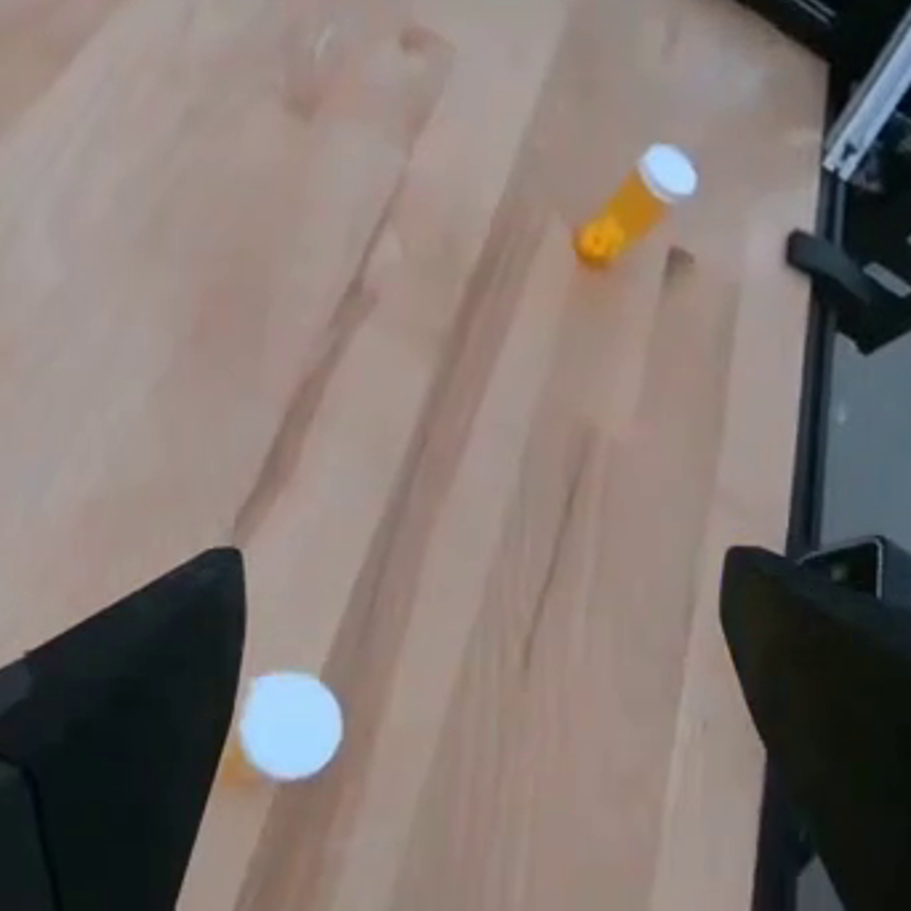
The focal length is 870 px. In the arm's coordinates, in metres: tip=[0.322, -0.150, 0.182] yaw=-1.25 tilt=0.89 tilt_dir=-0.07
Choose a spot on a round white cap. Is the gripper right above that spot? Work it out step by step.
Round white cap: at (289, 720)
Where the gripper would land: (184, 749)
Gap right in the picture ≈ 0.014 m
Gap up in the picture ≈ 0.002 m
Picture right, in the arm's axes = (cos(yaw), sin(yaw)) = (cos(-1.25), sin(-1.25)) = (0.315, -0.949)
Picture up, in the arm's axes = (-sin(yaw), cos(yaw)) = (0.949, 0.315)
Move = gap right × picture right + gap up × picture up = 0.014 × (0.315, -0.949) + 0.002 × (0.949, 0.315) = (0.006, -0.013) m
Target = tip + move = (0.322, -0.150) + (0.006, -0.013) = (0.328, -0.163) m
Length of the move = √(0.006² + (-0.013)²) = 0.014 m
Lined up (within 0.02 m)? 0.014 < 0.02, so yes
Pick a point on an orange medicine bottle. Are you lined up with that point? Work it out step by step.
Orange medicine bottle: at (661, 179)
Where the gripper would land: (184, 749)
Gap right in the picture ≈ 0.162 m
Gap up in the picture ≈ 0.232 m
Picture right, in the arm's axes = (cos(yaw), sin(yaw)) = (cos(-1.25), sin(-1.25)) = (0.315, -0.949)
Picture up, in the arm's axes = (-sin(yaw), cos(yaw)) = (0.949, 0.315)
Move = gap right × picture right + gap up × picture up = 0.162 × (0.315, -0.949) + 0.232 × (0.949, 0.315) = (0.271, -0.081) m
Target = tip + move = (0.322, -0.150) + (0.271, -0.081) = (0.593, -0.231) m
Length of the move = √(0.271² + (-0.081)²) = 0.283 m
Lined up (within 0.02 m)? 0.283 ≥ 0.02, so no
